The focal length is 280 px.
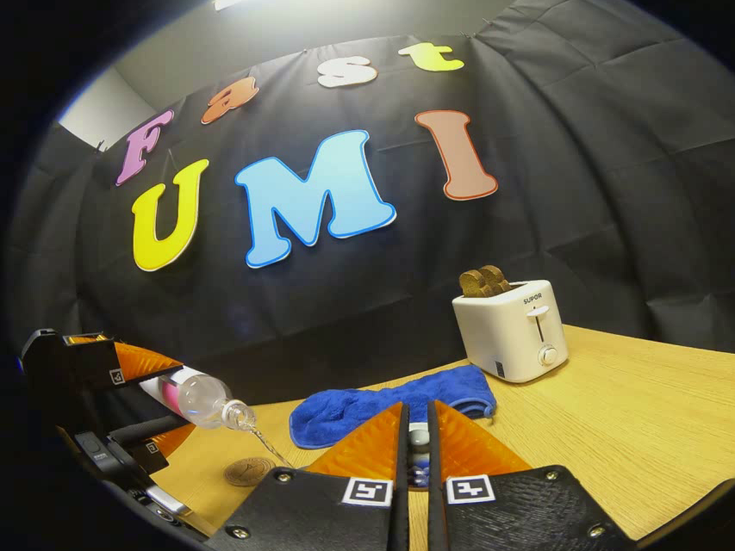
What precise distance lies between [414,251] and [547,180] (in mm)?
418

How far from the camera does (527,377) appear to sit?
12.75 inches

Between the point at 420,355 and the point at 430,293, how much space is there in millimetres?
153

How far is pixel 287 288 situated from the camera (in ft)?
1.89

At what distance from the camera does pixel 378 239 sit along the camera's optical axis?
1.923 ft

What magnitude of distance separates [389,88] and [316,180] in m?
0.45

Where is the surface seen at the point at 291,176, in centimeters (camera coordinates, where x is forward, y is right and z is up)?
(61.5, -19.0, 27.0)

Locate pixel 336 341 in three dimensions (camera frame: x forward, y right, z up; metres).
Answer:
(0.567, -0.068, -0.156)

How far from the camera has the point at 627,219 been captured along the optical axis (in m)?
0.40

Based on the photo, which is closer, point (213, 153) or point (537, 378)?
point (537, 378)

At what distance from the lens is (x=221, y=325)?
571mm

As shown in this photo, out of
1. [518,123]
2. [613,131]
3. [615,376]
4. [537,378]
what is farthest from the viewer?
[518,123]

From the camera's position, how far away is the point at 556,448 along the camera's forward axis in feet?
0.55

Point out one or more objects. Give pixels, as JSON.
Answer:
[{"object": "teapot lid", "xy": [418, 440]}]

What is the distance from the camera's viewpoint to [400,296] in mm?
572

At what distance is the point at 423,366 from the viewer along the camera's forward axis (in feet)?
1.83

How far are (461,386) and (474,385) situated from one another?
0.02 metres

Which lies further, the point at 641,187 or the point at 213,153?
the point at 213,153
